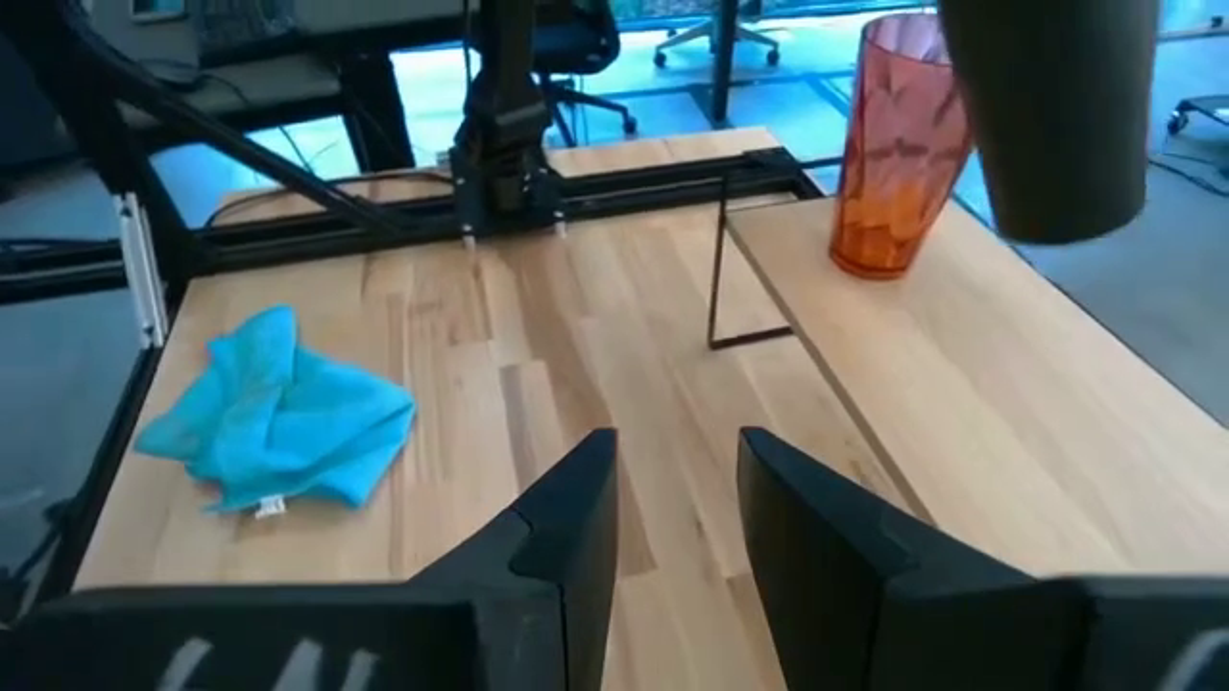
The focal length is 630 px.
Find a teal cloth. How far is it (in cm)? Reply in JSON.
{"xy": [289, 423], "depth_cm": 50.2}
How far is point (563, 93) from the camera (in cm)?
290.5
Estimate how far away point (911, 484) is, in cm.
32.9
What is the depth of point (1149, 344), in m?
1.736
